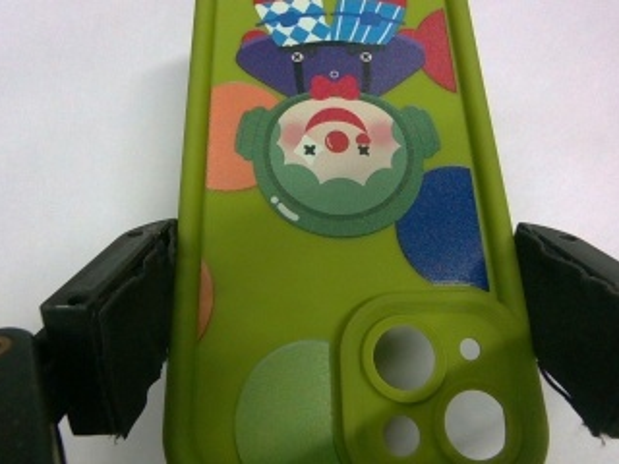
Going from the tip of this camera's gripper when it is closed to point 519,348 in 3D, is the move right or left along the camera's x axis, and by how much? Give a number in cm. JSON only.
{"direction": "right", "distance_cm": 3.1}

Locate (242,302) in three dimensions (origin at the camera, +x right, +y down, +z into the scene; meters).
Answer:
(-0.013, 0.014, 0.082)

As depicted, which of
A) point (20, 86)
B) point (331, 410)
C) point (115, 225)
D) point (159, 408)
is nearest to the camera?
point (331, 410)

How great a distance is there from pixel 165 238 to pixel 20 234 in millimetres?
98

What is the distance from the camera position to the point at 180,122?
6.53 inches

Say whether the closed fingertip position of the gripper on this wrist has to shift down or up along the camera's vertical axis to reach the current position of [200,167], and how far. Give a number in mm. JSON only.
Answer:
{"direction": "up", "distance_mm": 22}

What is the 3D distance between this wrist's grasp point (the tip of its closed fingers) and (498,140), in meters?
0.09

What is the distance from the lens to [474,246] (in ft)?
0.28

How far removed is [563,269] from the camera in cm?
7.3

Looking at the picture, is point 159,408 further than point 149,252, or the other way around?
point 159,408

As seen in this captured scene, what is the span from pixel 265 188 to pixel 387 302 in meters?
0.03

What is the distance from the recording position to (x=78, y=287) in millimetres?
64

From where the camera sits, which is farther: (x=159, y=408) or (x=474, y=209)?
(x=159, y=408)

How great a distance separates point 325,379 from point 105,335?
39 millimetres

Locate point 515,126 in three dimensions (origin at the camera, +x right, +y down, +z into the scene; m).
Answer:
(0.079, -0.041, 0.162)

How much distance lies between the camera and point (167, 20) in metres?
0.19

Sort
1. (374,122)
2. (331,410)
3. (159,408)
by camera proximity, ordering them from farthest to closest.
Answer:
(159,408)
(374,122)
(331,410)

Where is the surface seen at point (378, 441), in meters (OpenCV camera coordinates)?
(0.012, 0.037, 0.073)

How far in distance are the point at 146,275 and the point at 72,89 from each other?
5.53 inches

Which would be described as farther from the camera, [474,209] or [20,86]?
[20,86]

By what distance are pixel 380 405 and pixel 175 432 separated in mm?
36

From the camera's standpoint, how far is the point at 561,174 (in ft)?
0.50

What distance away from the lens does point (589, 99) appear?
0.17 m

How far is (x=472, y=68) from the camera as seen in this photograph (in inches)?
3.93

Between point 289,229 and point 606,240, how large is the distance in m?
0.12

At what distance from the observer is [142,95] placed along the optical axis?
17.2 cm

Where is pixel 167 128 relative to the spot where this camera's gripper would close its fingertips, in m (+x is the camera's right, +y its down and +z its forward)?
(-0.065, -0.048, 0.051)
